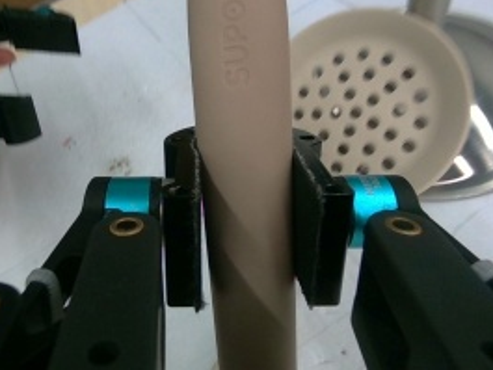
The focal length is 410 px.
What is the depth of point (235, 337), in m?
0.094
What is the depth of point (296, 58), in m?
0.228
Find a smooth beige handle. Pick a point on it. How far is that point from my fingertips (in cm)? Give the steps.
Where the fingertips would meet: at (229, 169), depth ≈ 11.2 cm
Smooth beige handle: at (239, 41), depth ≈ 7.9 cm
Forward = object depth - fingertip depth = 7.9 - 11.2 = -3.3 cm
Right of the fingertips ≈ -0.1 cm
Down from the fingertips ≈ -2.7 cm
Total distance = sqrt(forward^2 + right^2 + down^2) = sqrt((-3.3)^2 + (-0.1)^2 + (-2.7)^2) = 4.3 cm
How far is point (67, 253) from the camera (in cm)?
6.9
